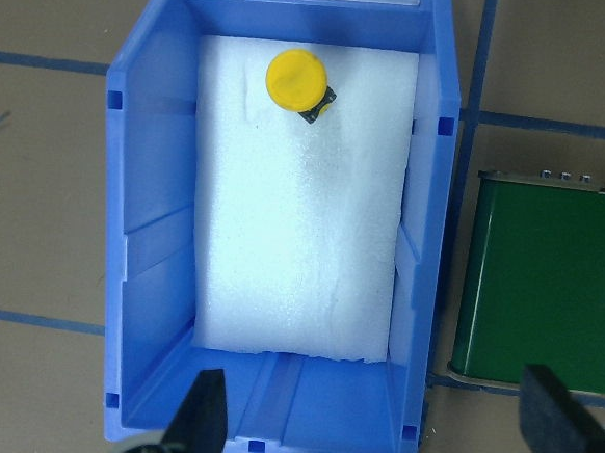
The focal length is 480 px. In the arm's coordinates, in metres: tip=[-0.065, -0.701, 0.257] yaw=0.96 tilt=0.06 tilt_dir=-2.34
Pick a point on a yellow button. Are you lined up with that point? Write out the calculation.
Yellow button: at (297, 81)
Spot straight below the gripper: (365, 245)
Offset right in the image ≈ -0.040 m
Offset up in the image ≈ 0.120 m
Image right, in the arm's axes = (cos(yaw), sin(yaw)) = (cos(0.96), sin(0.96)) = (0.574, 0.819)
Image up, in the arm's axes = (-sin(yaw), cos(yaw)) = (-0.819, 0.574)
Move = offset right × image right + offset up × image up = -0.040 × (0.574, 0.819) + 0.120 × (-0.819, 0.574) = (-0.121, 0.036) m
New position = tip + move = (-0.065, -0.701) + (-0.121, 0.036) = (-0.186, -0.665) m
Distance to move = √((-0.121)² + 0.036²) = 0.126 m
Lined up (within 0.02 m)? 0.126 ≥ 0.02, so no
